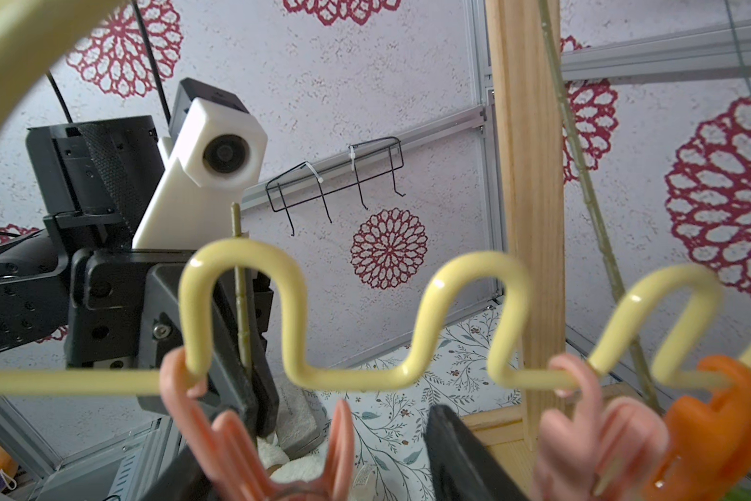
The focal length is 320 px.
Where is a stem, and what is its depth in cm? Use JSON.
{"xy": [553, 64], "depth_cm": 25.5}
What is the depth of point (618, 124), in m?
0.414
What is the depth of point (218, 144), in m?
0.143
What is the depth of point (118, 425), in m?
0.677
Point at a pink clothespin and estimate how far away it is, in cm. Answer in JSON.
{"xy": [614, 442], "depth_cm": 10.0}
